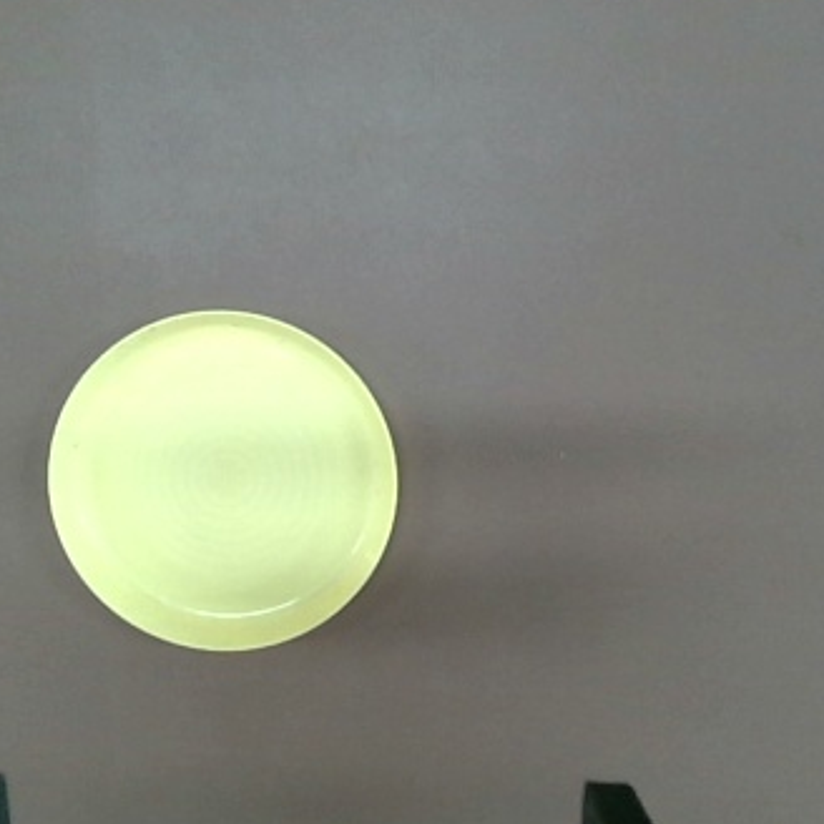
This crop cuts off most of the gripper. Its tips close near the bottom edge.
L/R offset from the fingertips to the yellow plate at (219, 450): 7 cm to the left
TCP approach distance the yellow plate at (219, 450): 37 cm
